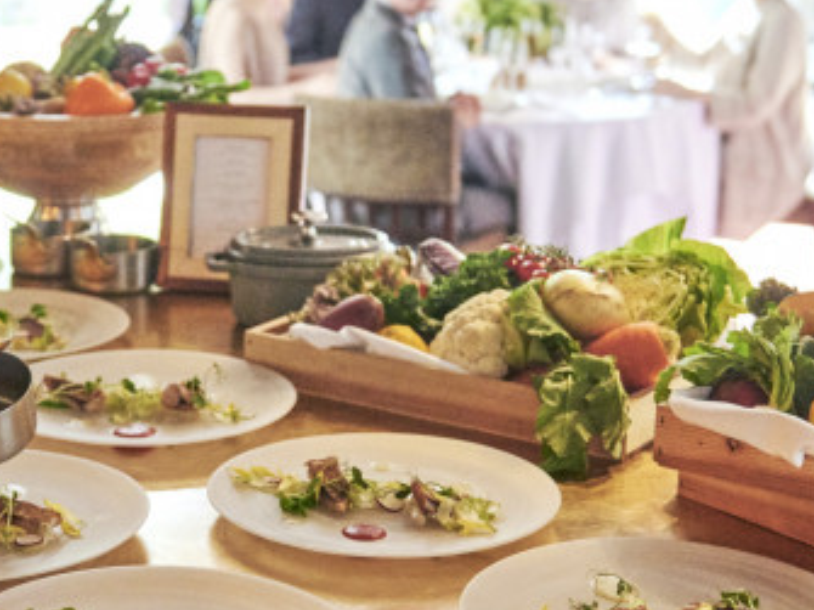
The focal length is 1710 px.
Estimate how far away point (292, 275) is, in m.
2.27
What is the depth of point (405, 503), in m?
1.68
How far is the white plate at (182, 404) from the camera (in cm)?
202.7
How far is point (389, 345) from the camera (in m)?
1.98
